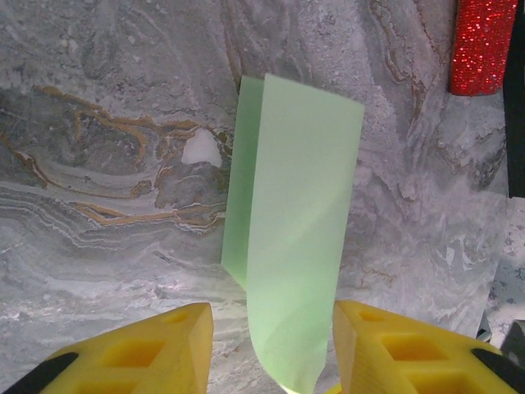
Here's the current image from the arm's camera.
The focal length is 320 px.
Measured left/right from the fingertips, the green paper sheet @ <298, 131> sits 1.3cm right.
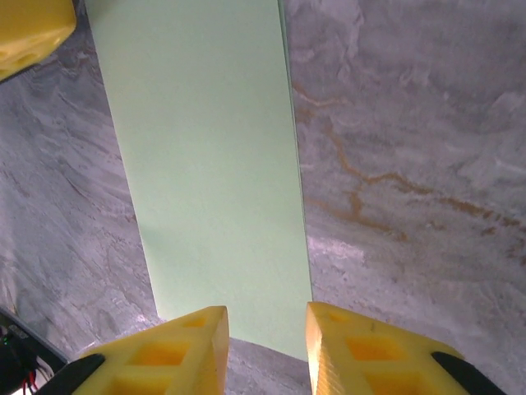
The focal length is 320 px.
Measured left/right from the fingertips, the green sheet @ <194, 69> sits 2.9cm left.
